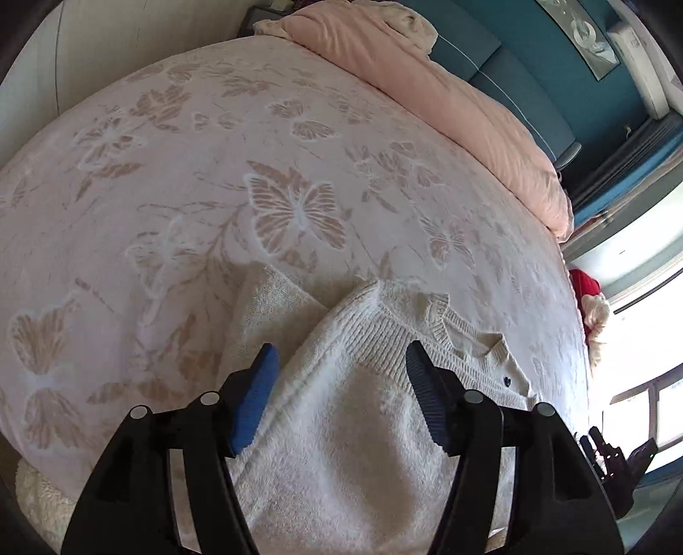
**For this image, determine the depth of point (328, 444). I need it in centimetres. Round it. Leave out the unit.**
17

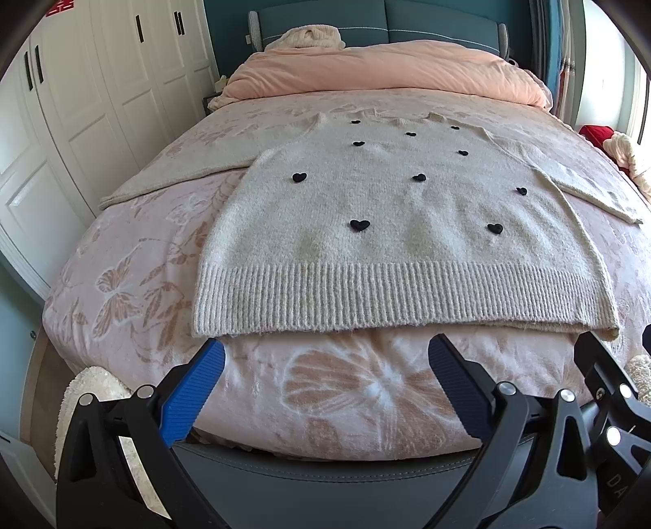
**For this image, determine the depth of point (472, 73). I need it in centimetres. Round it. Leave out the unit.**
77

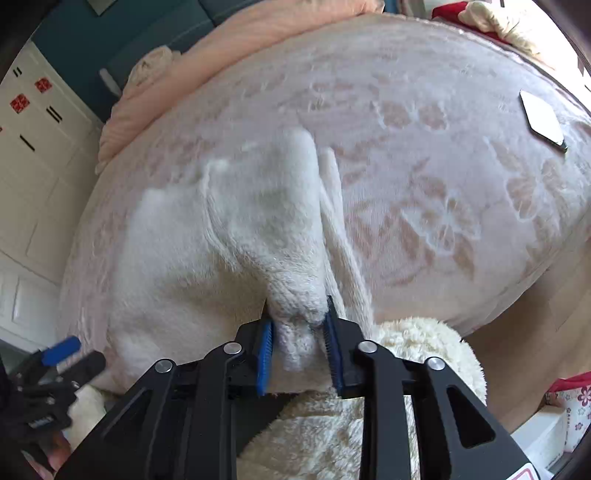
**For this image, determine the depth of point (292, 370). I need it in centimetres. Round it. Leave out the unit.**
10

